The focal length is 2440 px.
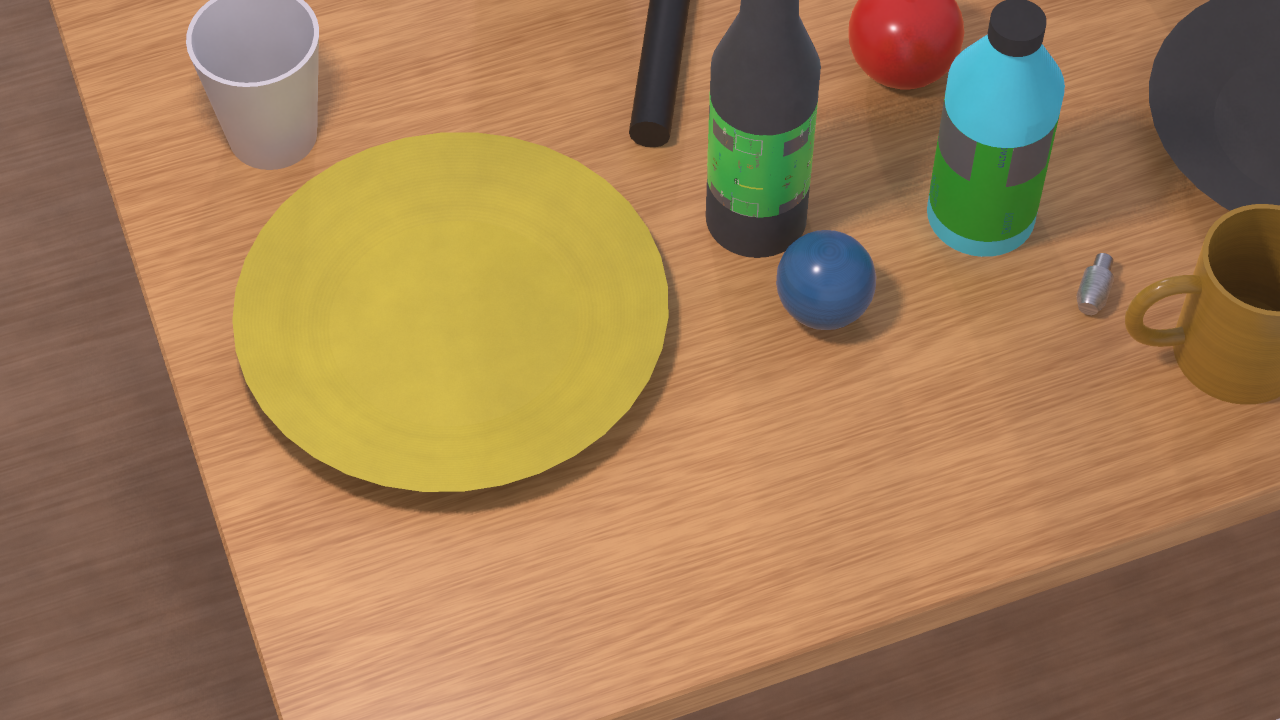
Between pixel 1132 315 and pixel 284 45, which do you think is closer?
pixel 1132 315

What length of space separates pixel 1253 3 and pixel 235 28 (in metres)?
0.623

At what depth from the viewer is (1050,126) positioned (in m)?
1.346

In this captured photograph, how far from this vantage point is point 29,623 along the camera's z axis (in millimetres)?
2077

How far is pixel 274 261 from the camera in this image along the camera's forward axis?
1409 millimetres

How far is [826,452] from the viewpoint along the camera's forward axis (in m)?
1.359

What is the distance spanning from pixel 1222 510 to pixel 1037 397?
119mm

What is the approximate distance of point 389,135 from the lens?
1.481m

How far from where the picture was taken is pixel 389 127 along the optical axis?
1485mm

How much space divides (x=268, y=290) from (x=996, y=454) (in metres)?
0.423

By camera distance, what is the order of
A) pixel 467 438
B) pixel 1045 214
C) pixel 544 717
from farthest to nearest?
pixel 1045 214 > pixel 467 438 > pixel 544 717

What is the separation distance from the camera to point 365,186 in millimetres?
1441

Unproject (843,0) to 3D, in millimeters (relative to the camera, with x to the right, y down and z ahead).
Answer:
(128, -227, 1539)

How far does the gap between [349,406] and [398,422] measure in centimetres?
2.9

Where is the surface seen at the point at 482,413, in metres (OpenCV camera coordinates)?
(-0.088, 0.030, 1.368)

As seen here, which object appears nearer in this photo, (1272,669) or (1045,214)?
(1045,214)

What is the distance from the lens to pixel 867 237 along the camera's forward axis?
143.9 cm
